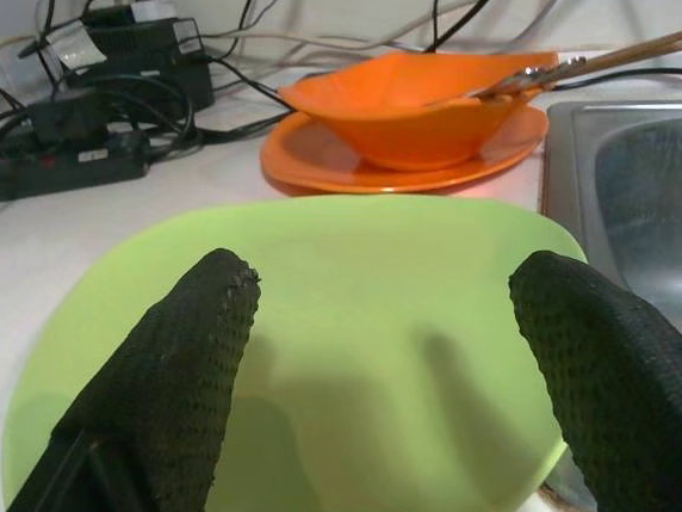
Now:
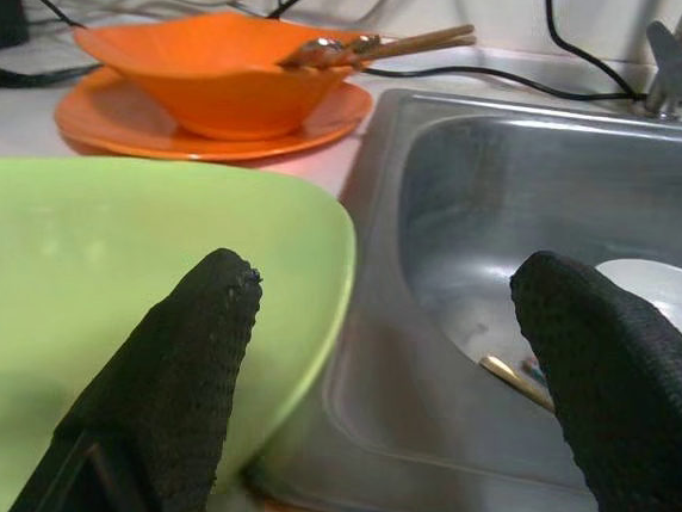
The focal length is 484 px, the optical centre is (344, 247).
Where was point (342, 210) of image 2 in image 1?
[561, 230]
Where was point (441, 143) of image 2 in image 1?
[624, 153]
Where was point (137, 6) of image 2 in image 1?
[300, 59]
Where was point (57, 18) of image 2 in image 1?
[238, 79]
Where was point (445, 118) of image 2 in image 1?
[626, 126]
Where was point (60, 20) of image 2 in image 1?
[239, 81]
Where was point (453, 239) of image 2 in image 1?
[640, 253]
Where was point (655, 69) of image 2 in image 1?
out of view
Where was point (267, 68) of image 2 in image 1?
[464, 101]
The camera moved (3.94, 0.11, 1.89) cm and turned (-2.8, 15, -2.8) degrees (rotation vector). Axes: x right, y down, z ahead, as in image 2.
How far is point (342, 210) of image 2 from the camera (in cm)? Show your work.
In image 1: (561, 230)
Lens distortion: small
With the camera's turn undone = (561, 230) rotated by (2.8, -15, 2.8) degrees = (423, 215)
Parallax in x = 423 - 342 = 81 px
Pixels from centre = 423 - 344 = 79 px
Depth = (focal length * move right - pixels from centre * move ahead) / parallax = (484 * 3.94 - 79 * 1.89) / 81 = (1906.96 - 149.31) / 81 = 1757.65 / 81 = 21.7 cm
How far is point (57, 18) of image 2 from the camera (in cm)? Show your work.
In image 1: (238, 79)
Lens distortion: small
With the camera's turn undone = (238, 79) rotated by (2.8, -15, 2.8) degrees = (100, 25)
Parallax in x = 100 - 57 = 43 px
Pixels from centre = 100 - 344 = -244 px
Depth = (focal length * move right - pixels from centre * move ahead) / parallax = (484 * 3.94 - (-244) * 1.89) / 43 = (1906.96 - (-461.16)) / 43 = 2368.12 / 43 = 55.1 cm
